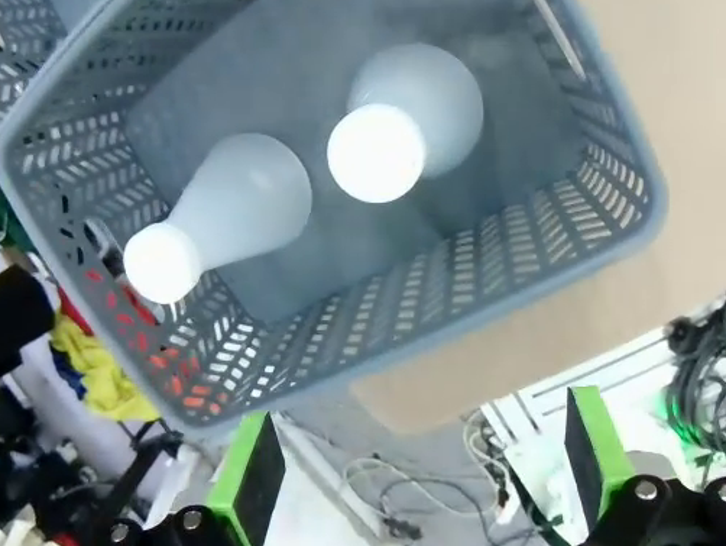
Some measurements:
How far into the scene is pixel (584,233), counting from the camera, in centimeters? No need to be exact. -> Pixel (584,233) sits about 24 cm away.
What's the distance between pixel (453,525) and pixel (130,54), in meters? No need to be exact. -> Roughly 1.80 m in a straight line.
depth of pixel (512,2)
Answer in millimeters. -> 279 mm.
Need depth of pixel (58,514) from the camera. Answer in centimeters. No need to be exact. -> Roughly 180 cm.
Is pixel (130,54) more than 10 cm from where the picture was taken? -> Yes
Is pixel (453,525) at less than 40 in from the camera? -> No
